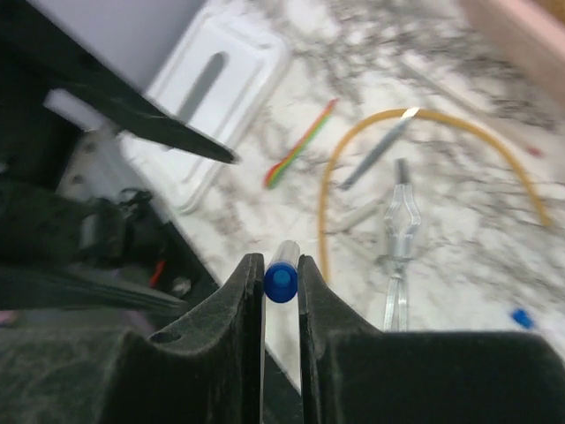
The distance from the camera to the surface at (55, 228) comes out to 0.20 meters.
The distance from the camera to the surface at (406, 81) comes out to 0.43 meters.
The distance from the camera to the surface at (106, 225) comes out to 0.48 meters.
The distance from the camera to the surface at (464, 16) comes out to 0.41 meters.
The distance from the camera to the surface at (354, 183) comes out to 0.44 meters.
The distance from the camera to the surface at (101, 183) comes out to 0.71 meters.
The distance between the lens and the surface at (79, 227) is 0.22 meters.
